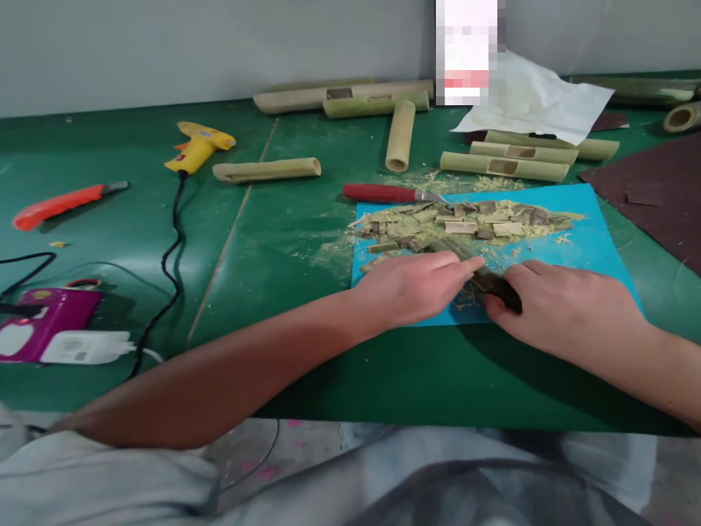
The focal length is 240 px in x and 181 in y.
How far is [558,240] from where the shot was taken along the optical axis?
0.21 meters

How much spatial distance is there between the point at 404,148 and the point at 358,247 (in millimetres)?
190

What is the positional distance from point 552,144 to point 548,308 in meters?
0.28

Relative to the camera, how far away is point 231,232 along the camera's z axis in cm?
38.5

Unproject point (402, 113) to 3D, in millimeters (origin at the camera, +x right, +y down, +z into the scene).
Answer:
(73, -283, 332)

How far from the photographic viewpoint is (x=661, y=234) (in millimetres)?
170

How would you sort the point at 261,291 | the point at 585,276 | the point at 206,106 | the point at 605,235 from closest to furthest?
the point at 585,276 → the point at 605,235 → the point at 261,291 → the point at 206,106

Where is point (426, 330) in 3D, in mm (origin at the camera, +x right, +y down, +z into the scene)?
(75, 90, 228)

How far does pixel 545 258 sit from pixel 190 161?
534 mm

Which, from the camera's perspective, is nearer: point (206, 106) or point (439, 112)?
point (439, 112)

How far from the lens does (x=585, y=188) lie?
0.22 m

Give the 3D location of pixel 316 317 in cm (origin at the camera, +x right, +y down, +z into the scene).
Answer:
(-2.6, 6.2, 22.6)

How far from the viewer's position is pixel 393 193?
292 millimetres

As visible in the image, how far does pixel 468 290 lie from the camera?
22.8 centimetres

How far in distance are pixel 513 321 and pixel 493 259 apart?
101 mm

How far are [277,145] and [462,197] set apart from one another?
0.32 meters

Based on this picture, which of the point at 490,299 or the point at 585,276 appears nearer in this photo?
the point at 585,276

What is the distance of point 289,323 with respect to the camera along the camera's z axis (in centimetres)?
23.5

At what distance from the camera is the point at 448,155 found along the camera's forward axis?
28.0 cm

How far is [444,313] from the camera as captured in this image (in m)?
0.23

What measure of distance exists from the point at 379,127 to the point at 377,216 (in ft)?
0.70

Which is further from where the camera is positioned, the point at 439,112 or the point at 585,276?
the point at 439,112

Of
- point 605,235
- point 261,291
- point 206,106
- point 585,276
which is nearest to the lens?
point 585,276
